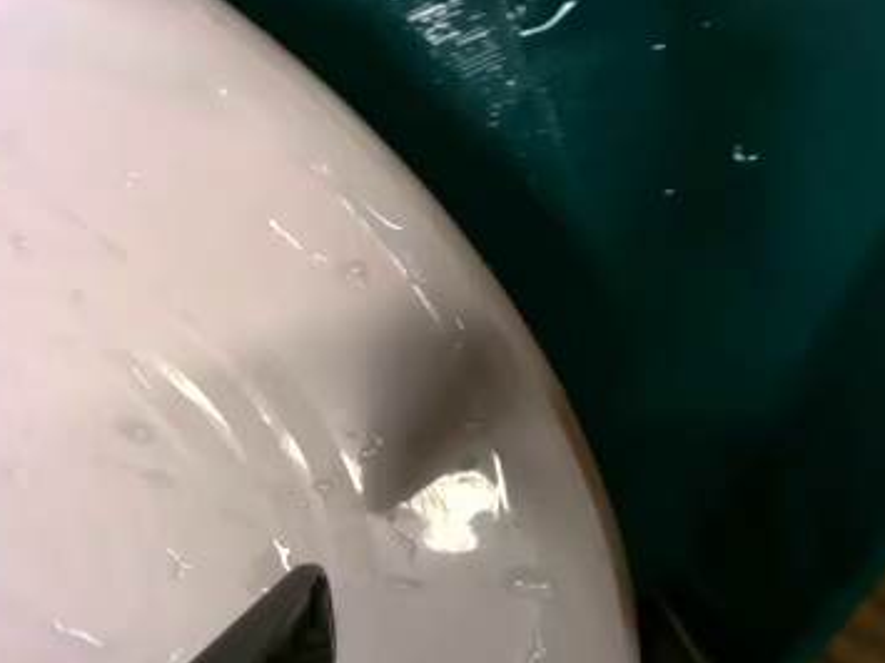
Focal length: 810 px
Q: Does the white plate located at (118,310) lie on the left-hand or right-hand side of the gripper?
A: left
Q: In the end effector frame, what up/down move lines me up with the white plate in m? Number only. Positive means down.
A: -0.029
Q: How far away along the pointing direction is the white plate from the gripper fingertips in m? Number only.
A: 0.022
